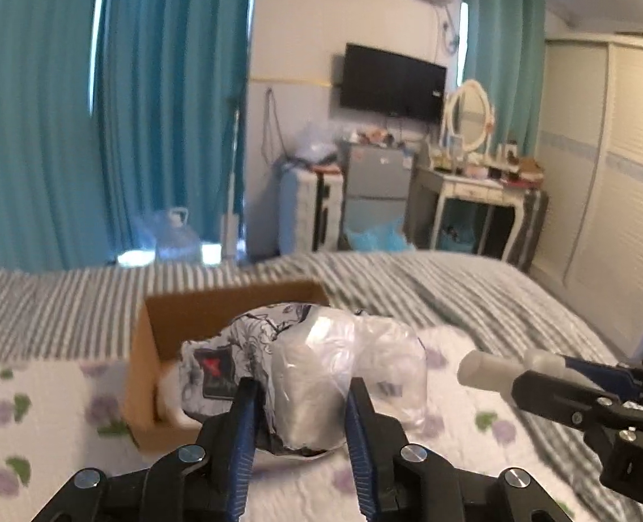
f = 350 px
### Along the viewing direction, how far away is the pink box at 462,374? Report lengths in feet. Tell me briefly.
I can't tell, because I don't see any pink box.

